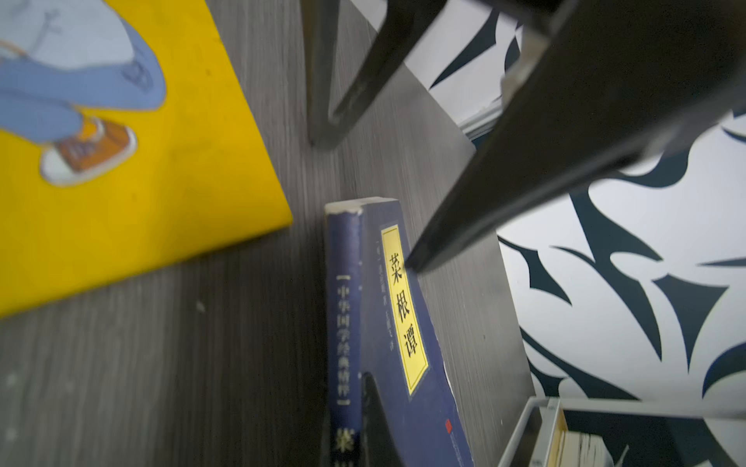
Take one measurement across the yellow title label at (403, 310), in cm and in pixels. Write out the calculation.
Physical span ≈ 8.9 cm
Edges: (385, 229), (419, 381)
Apparent span = √((419 − 385)² + (381 − 229)²) = 156 px
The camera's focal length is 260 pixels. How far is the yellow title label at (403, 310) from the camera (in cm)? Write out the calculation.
Distance = focal length × physical span ÷ apparent span = 260 × 8.9 ÷ 156 = 14.8 cm
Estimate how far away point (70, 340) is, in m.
0.069
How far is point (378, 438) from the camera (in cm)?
6.4
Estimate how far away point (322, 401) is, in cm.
6.9
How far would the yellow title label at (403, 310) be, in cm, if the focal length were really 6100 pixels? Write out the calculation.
Distance = focal length × physical span ÷ apparent span = 6100 × 8.9 ÷ 156 = 348.0 cm
